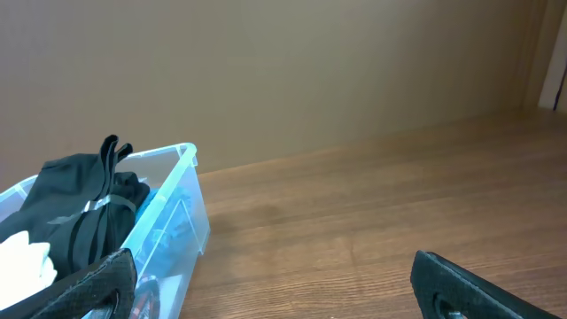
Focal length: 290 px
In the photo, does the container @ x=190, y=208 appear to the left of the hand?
yes

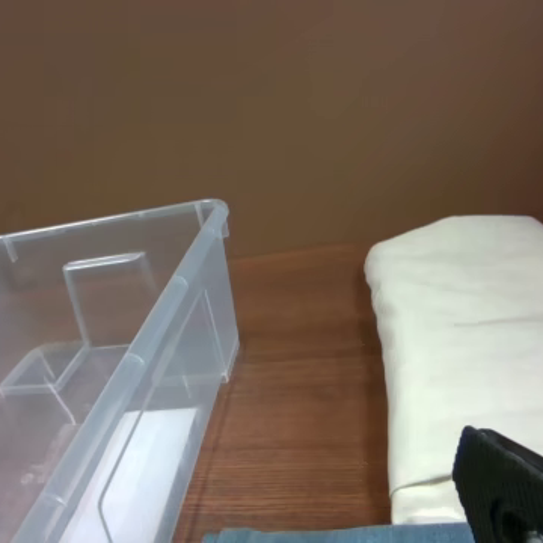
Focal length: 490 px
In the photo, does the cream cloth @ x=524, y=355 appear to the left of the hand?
no

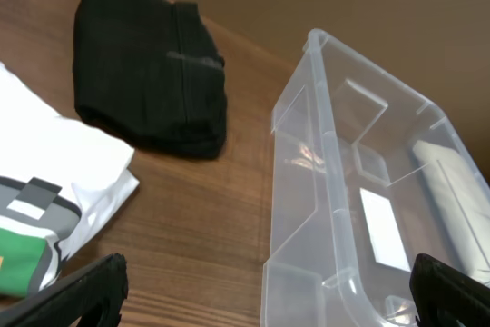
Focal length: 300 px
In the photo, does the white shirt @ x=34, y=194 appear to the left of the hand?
yes

